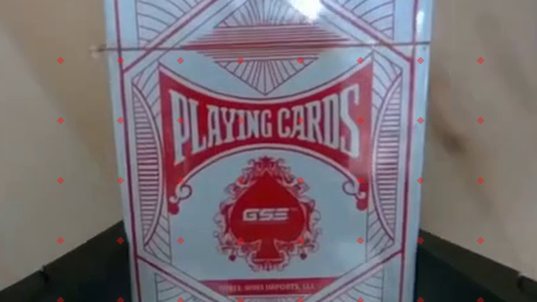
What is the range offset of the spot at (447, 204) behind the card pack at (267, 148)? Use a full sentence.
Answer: Compared with the card pack at (267, 148), the spot at (447, 204) is farther from the lens by 2.7 centimeters.
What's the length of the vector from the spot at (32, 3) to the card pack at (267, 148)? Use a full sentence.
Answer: The 3D distance between the spot at (32, 3) and the card pack at (267, 148) comes to 7.2 centimeters.
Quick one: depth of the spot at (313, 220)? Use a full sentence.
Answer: In this image, the depth of the spot at (313, 220) is roughly 9.0 centimeters.
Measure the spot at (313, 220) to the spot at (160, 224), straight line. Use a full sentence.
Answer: Measured in 3D, the distance from the spot at (313, 220) to the spot at (160, 224) is 3.3 centimeters.
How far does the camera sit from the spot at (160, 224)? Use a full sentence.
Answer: Judging by eye, the spot at (160, 224) is 8.8 centimeters from the camera.
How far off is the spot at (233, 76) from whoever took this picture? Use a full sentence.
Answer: The spot at (233, 76) is at a depth of 8.5 centimeters.
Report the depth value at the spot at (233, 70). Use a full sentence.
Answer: Seen from the camera, the spot at (233, 70) lies at a depth of 8.5 centimeters.
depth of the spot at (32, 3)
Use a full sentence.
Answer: From the lens, the spot at (32, 3) is about 10.1 centimeters away.
